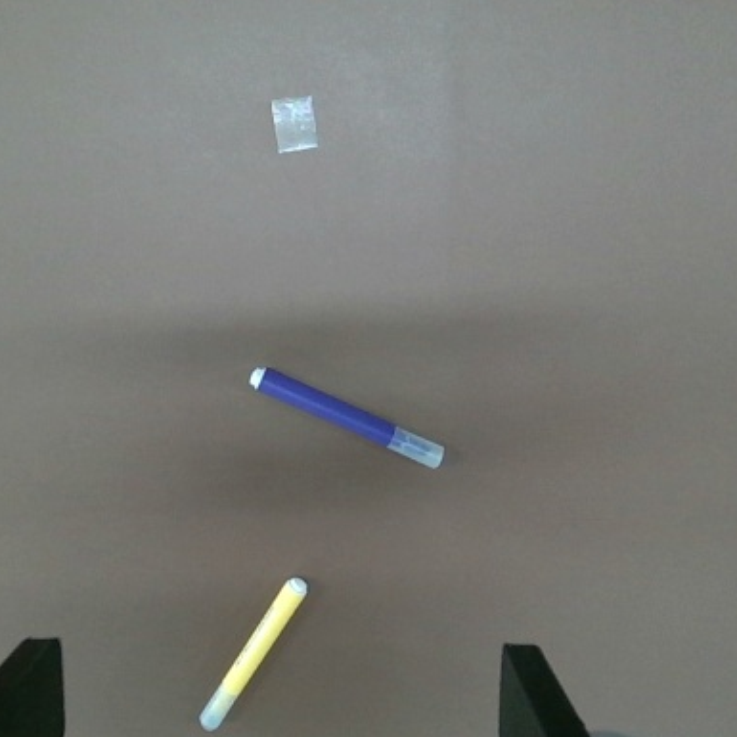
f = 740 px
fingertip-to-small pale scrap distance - 34.5 cm.
